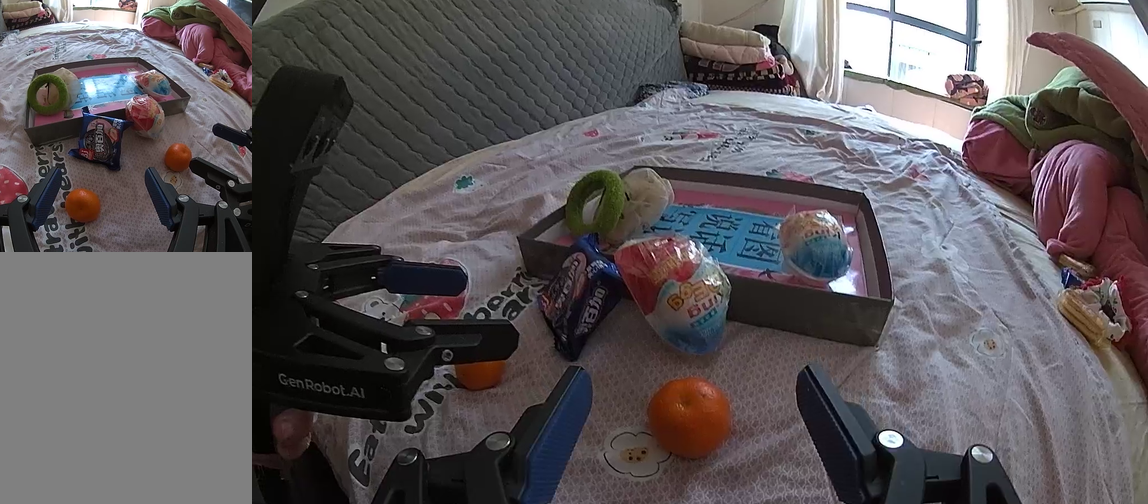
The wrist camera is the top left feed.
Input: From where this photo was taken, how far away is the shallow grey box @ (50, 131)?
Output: 183 millimetres
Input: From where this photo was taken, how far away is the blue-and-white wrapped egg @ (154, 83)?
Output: 267 millimetres
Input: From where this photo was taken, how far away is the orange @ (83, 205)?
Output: 123 millimetres
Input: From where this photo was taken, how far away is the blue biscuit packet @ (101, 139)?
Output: 171 millimetres
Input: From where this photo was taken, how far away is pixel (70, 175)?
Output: 163 millimetres
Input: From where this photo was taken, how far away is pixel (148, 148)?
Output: 208 millimetres
